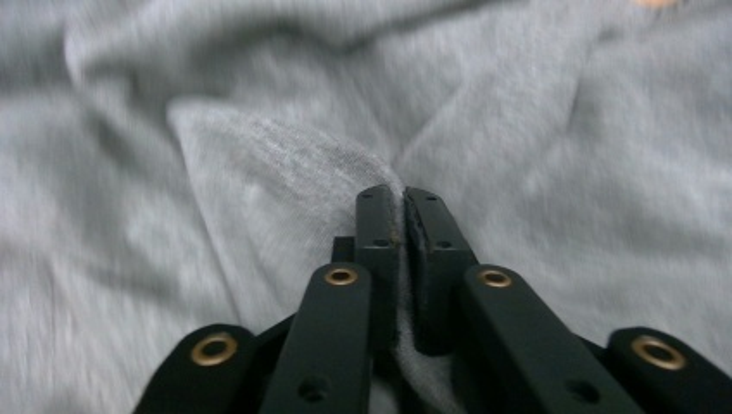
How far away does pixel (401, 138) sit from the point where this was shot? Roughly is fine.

Around 14 cm.

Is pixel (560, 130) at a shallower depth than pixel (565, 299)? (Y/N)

N.

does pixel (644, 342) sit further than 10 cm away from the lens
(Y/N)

N.

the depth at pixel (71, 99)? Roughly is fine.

Around 14 cm.

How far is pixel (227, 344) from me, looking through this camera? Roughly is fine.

Around 6 cm.

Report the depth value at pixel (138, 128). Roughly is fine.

Around 13 cm.

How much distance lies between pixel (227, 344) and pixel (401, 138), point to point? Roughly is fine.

Around 10 cm.

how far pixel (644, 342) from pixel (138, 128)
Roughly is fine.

Around 16 cm.

